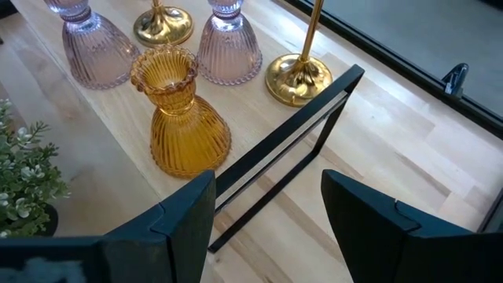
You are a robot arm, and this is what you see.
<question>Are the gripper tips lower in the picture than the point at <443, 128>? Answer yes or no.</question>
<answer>Yes</answer>
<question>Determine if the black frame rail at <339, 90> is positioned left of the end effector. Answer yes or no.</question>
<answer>No</answer>
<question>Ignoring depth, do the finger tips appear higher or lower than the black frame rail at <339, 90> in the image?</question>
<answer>Lower</answer>
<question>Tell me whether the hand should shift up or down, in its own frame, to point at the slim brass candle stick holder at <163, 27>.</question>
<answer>up</answer>
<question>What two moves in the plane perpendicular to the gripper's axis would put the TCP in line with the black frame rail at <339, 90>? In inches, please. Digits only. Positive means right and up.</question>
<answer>(2.5, 0.8)</answer>
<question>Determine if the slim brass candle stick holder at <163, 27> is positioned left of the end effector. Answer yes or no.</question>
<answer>Yes</answer>
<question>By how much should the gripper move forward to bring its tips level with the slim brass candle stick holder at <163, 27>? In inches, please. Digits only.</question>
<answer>8.1</answer>
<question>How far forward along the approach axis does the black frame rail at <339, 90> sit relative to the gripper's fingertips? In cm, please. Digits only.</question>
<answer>12.1</answer>
